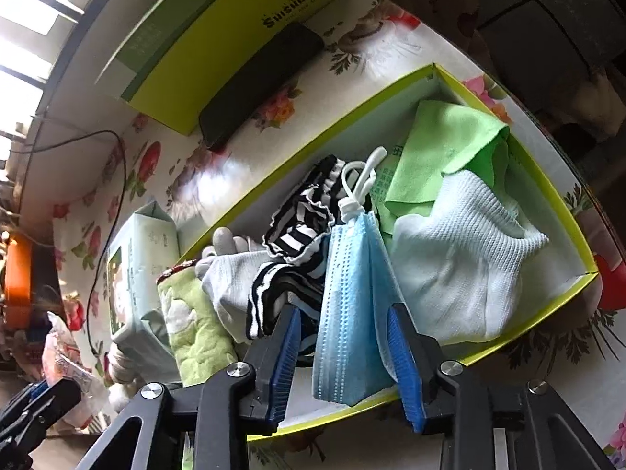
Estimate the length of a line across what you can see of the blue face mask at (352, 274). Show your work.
Physical size ~ 3.0 cm
Edges: (326, 271), (395, 280)
Size in pixels = sqrt((395 - 326)**2 + (280 - 271)**2) = 70 px
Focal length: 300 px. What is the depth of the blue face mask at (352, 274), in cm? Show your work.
Depth = focal length * physical size / size in pixels = 300 * 3.0 / 70 = 12.9 cm
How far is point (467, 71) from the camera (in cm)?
17.1
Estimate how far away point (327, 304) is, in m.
0.122
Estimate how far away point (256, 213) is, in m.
0.208
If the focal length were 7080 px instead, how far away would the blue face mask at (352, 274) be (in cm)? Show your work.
Depth = focal length * physical size / size in pixels = 7080 * 3.0 / 70 = 303.4 cm
